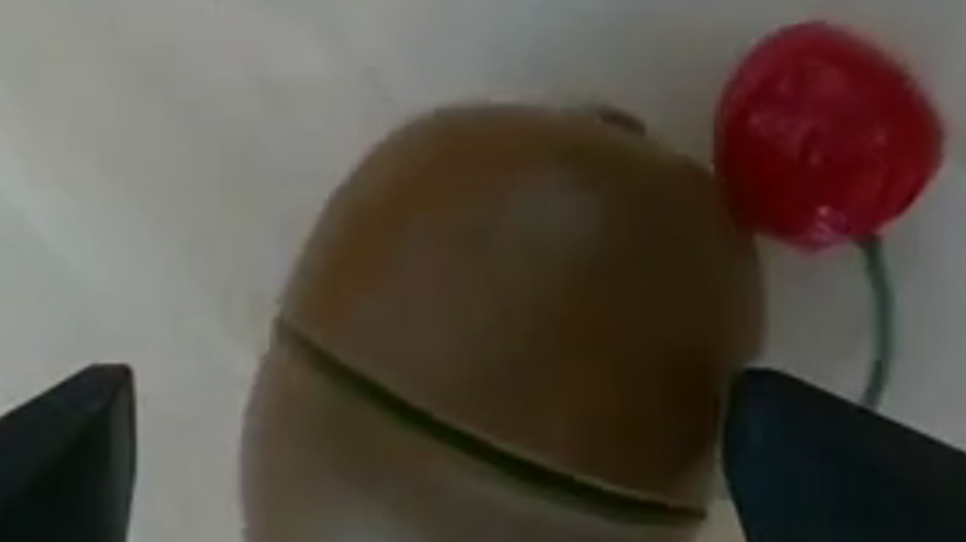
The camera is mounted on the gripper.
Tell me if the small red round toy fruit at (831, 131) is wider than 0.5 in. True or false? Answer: True
